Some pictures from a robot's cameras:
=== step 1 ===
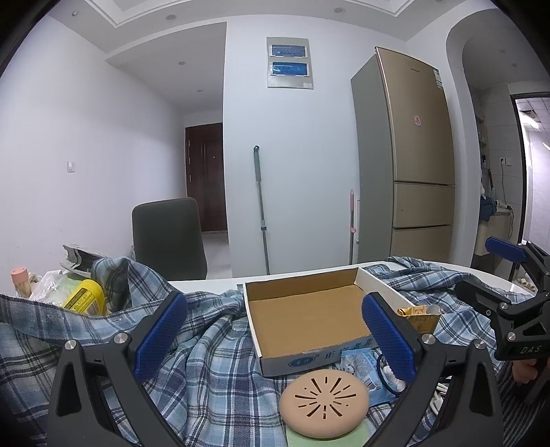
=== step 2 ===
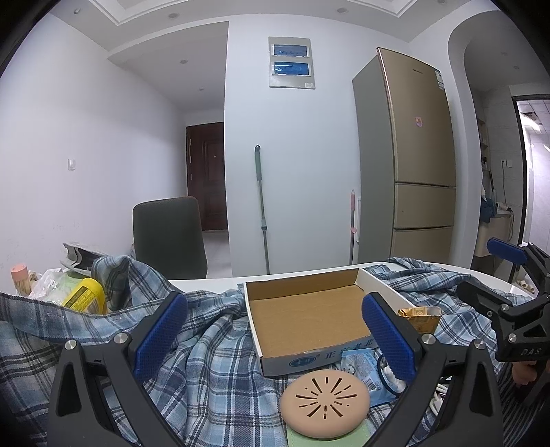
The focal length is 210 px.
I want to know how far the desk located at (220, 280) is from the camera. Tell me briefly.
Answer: 48.0 centimeters from the camera.
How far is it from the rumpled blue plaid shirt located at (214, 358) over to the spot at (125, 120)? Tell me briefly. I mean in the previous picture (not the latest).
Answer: About 257.7 centimeters, straight-line.
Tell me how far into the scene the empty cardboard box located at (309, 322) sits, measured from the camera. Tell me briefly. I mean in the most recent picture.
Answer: Looks like 30.9 centimeters.
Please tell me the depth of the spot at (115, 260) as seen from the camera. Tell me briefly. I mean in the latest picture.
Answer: 22.9 centimeters.
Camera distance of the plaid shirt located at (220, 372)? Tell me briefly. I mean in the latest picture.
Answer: Depth: 21.7 centimeters.
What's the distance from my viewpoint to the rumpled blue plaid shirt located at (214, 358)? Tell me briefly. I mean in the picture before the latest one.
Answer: Roughly 23.6 centimeters.
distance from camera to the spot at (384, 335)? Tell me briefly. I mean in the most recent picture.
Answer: The depth is 8.1 centimeters.
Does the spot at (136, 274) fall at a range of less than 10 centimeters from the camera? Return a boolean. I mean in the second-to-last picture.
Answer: False
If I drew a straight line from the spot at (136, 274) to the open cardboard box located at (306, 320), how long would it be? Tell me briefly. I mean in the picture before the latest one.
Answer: 26.6 centimeters
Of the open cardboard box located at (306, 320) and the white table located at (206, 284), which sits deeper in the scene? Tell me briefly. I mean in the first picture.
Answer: The white table, by depth.
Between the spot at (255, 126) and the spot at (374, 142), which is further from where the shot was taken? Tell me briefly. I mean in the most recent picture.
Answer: The spot at (255, 126) sits farther back.
